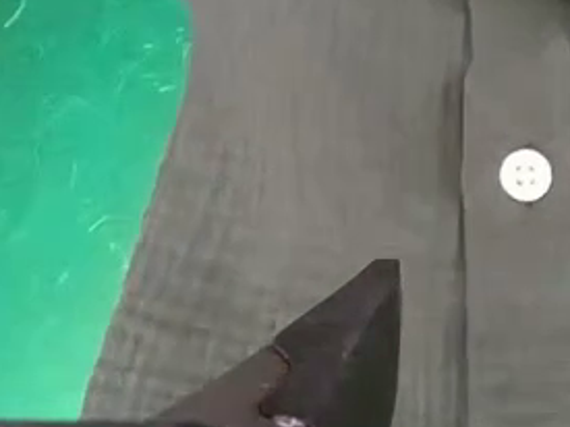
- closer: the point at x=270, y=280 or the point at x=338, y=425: The point at x=338, y=425.
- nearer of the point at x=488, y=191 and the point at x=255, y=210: The point at x=488, y=191.
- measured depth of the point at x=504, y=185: 14.5 cm.
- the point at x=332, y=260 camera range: 16.0 cm.
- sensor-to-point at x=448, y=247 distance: 14.9 cm.
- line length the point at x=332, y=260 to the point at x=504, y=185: 4.4 cm.
